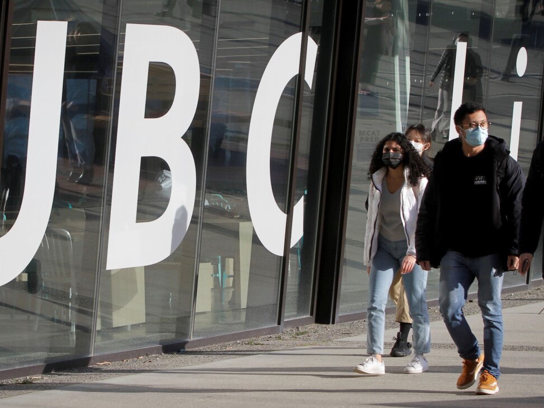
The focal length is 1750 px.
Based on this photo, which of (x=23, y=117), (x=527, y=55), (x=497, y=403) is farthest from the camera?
(x=527, y=55)

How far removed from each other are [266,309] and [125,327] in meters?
2.77

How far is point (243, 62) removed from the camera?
1641cm

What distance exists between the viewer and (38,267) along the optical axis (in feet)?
44.4

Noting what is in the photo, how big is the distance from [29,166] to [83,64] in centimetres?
102

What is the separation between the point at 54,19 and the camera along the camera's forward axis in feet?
43.7

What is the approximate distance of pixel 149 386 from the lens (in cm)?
1257

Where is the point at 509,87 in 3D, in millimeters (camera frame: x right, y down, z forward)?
(3229, -1582, 23873)

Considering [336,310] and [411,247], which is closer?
[411,247]

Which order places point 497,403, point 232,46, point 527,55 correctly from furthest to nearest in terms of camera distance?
point 527,55
point 232,46
point 497,403

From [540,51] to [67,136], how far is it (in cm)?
1277

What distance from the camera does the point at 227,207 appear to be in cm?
1636

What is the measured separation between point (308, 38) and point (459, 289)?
22.6 feet

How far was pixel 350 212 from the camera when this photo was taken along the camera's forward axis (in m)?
19.0

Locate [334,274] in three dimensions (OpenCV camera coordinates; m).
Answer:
(0.66, 0.75, 18.73)

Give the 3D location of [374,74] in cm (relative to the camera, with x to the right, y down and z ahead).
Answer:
(112, -142, 1919)

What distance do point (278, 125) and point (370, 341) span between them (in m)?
4.85

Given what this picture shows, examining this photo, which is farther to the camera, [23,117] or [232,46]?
[232,46]

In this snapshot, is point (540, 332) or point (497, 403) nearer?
point (497, 403)

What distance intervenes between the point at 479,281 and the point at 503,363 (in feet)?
8.89

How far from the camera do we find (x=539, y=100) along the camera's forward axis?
2534 cm

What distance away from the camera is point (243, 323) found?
56.3 ft

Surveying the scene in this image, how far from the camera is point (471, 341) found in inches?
447
